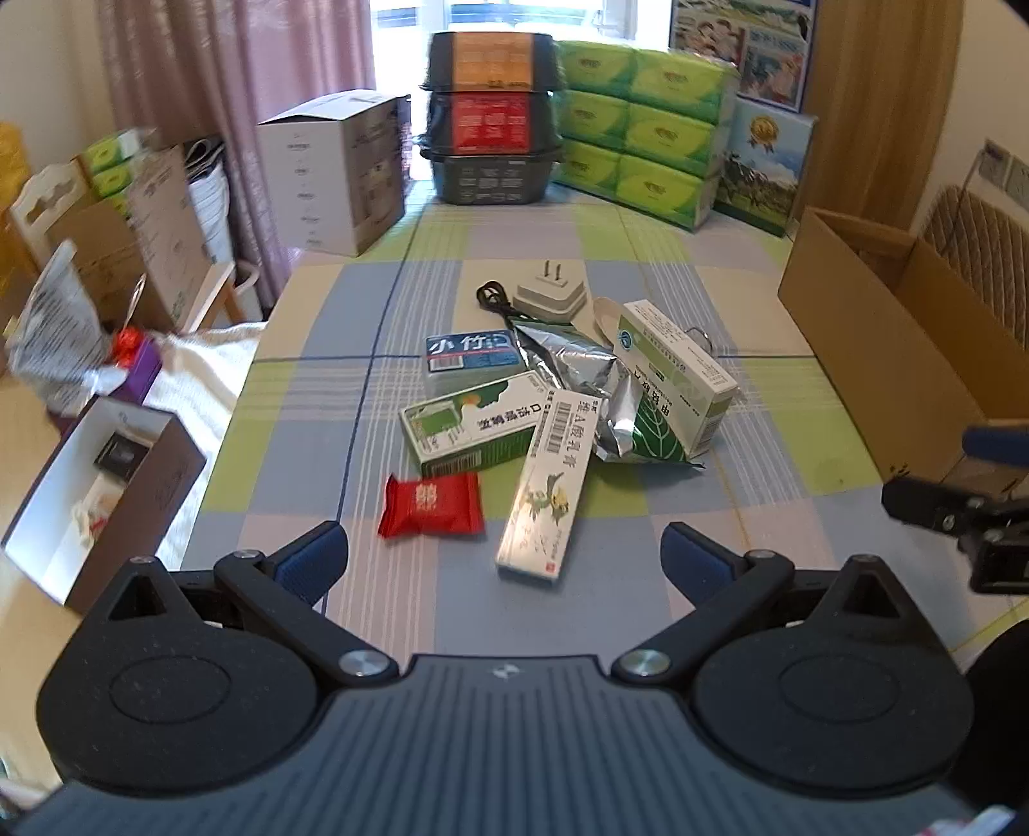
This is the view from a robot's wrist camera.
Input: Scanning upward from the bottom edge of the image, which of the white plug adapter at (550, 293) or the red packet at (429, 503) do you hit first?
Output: The red packet
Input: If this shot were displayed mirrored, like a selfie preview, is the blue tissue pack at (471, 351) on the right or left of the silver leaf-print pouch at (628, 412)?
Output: Right
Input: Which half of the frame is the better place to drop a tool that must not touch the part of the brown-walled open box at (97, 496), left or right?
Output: Right
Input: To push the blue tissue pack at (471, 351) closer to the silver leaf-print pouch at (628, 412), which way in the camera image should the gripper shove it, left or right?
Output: Right
